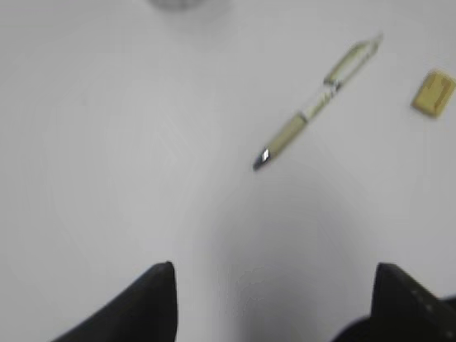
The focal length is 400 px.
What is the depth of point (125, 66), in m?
0.302
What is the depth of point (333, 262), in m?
0.299
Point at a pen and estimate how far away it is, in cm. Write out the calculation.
Location: (362, 49)
Opposite edges: (254, 167), (374, 38)
Span in pixels = sqrt((374 - 254)^2 + (167 - 38)^2) = 176 px
Actual span: about 13.7 cm
Distance from the camera = focal length * actual span / span in pixels = 400 * 13.7 / 176 = 31.1 cm
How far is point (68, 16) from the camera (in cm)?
30.3
